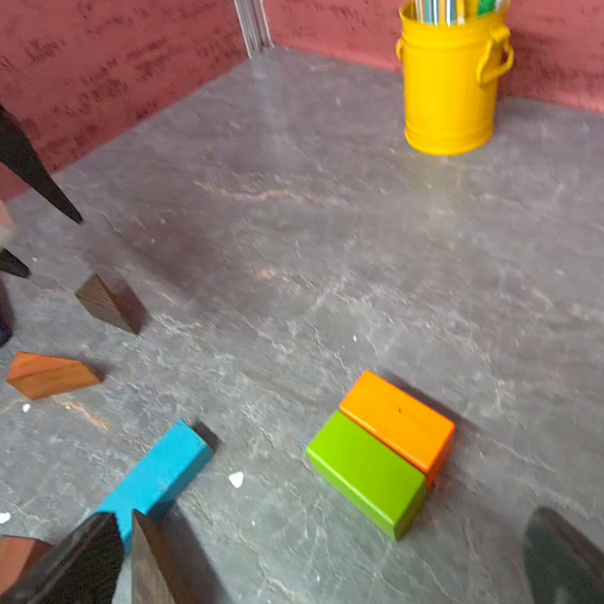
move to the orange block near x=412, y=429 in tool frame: right 0.052 metres; down 0.075 metres; forward 0.116 metres
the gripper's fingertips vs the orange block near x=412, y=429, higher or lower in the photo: lower
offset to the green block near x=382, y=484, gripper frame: right 0.033 metres; down 0.089 metres; forward 0.093 metres
